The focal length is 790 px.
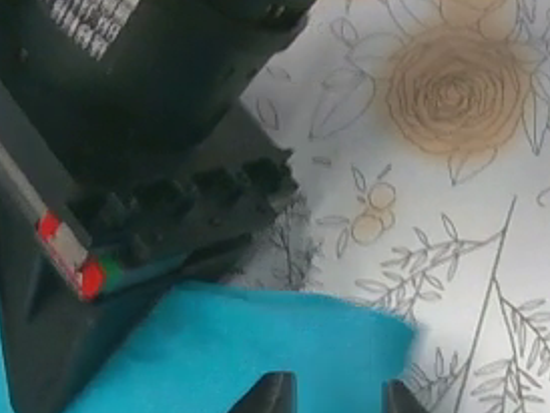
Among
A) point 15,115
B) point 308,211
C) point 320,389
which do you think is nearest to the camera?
point 15,115

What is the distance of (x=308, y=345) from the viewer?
21.5 cm

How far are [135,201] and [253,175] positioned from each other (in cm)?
4.6

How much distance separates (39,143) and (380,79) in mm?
113

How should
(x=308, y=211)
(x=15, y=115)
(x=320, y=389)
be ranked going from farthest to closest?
(x=308, y=211)
(x=320, y=389)
(x=15, y=115)

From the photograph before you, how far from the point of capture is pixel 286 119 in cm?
24.7

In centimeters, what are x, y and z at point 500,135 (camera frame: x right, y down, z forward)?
(6.5, -2.0, 22.6)

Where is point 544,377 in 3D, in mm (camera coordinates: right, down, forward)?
(73, 46, 204)

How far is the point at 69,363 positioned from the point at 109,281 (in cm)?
5.0

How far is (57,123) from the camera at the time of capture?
17.1 cm

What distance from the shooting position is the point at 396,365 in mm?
212

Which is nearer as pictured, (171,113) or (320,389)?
(171,113)

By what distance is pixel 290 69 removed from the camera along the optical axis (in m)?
0.25

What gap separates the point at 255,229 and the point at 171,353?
5.0 centimetres

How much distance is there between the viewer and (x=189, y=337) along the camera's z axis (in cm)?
22.5

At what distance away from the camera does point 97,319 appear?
0.20 meters

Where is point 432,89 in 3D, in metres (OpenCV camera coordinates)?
(0.047, -0.034, 0.236)

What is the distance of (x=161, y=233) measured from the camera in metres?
0.18

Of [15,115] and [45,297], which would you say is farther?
[45,297]

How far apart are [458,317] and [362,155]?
57mm

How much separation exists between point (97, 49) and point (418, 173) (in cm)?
10.2

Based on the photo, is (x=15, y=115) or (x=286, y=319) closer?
(x=15, y=115)

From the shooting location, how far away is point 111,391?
0.23m
